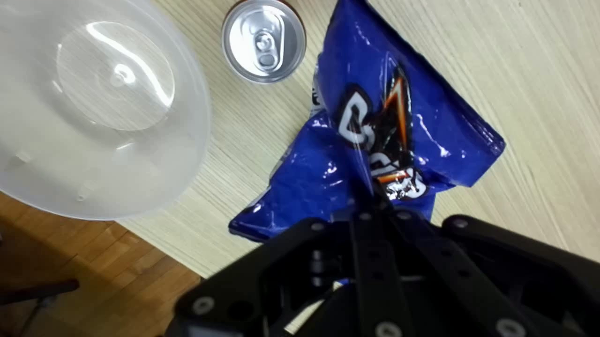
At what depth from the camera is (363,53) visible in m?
0.137

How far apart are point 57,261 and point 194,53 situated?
5.156 ft

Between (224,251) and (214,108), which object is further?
(224,251)

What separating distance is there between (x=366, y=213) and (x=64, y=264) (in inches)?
68.94

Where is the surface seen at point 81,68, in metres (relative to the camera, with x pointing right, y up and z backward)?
(-0.206, 0.094, -0.321)

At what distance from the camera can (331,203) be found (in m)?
0.157

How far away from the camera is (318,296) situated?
0.121m

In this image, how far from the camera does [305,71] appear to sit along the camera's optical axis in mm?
337

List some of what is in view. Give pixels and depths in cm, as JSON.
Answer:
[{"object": "shiny blue plastic snack bag", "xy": [347, 141], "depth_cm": 14.5}]

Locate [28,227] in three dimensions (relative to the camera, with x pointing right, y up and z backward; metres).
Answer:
(-1.094, -0.237, -1.375)

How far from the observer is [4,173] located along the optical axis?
279mm

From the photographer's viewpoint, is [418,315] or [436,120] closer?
[418,315]

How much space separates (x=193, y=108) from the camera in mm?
335

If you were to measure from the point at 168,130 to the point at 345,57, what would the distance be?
0.857 ft

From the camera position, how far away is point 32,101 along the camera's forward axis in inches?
12.23

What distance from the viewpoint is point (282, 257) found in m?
0.104

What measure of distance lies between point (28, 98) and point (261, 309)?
336 millimetres

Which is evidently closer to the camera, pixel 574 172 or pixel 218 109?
pixel 218 109
